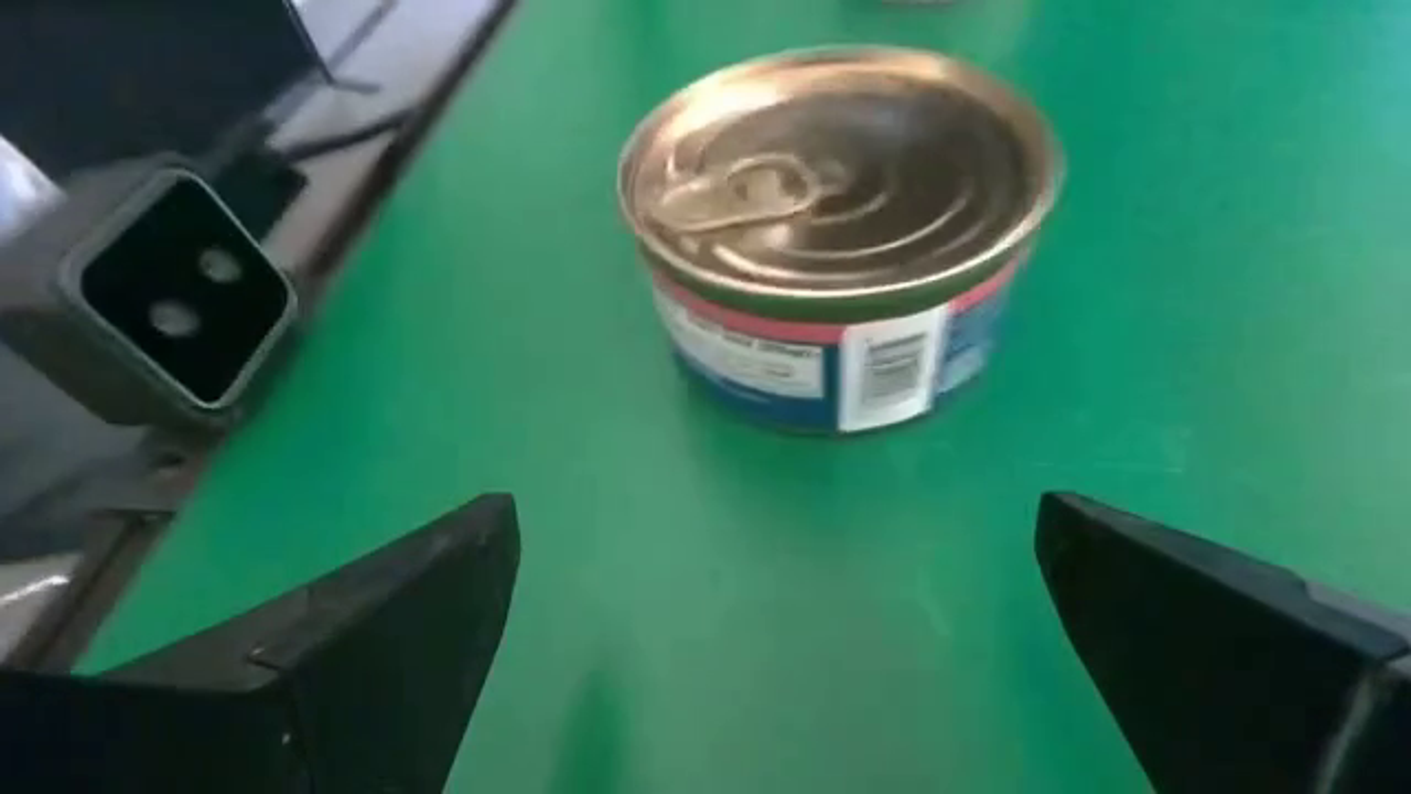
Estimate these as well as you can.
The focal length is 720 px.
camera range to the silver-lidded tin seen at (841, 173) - 6 inches
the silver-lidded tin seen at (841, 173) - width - 3 inches
